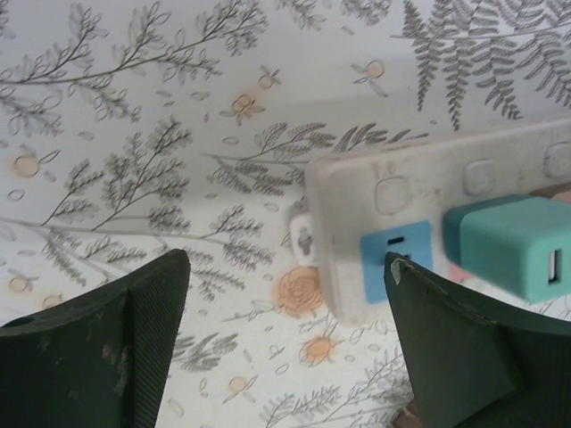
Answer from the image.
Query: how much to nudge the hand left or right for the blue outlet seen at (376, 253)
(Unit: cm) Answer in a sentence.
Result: The off-center distance of the blue outlet seen at (376, 253) from the gripper centerline is 4.0 cm right.
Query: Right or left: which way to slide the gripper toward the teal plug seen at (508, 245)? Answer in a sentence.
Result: Relative to the end effector, the teal plug seen at (508, 245) falls on the right.
